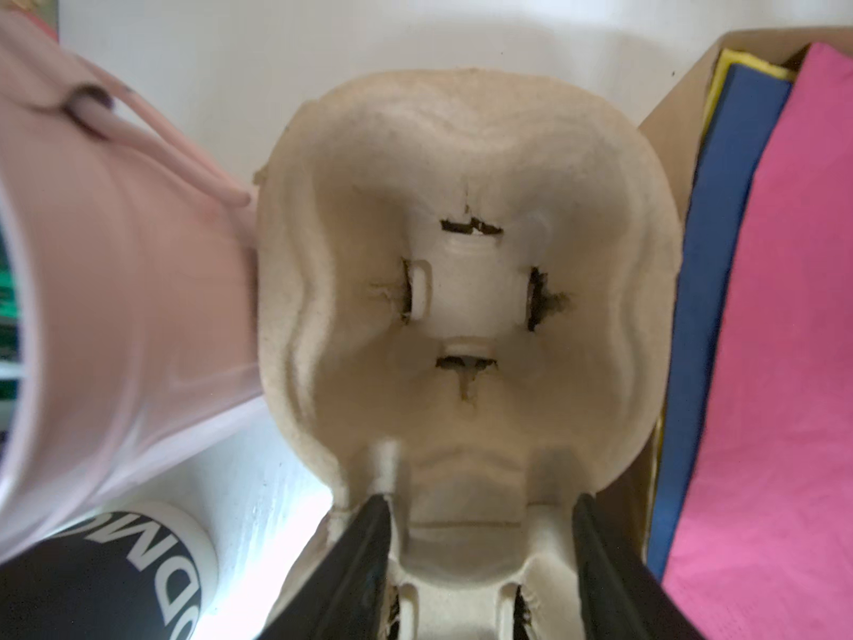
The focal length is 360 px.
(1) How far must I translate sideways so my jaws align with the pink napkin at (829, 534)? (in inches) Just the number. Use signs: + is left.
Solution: -4.2
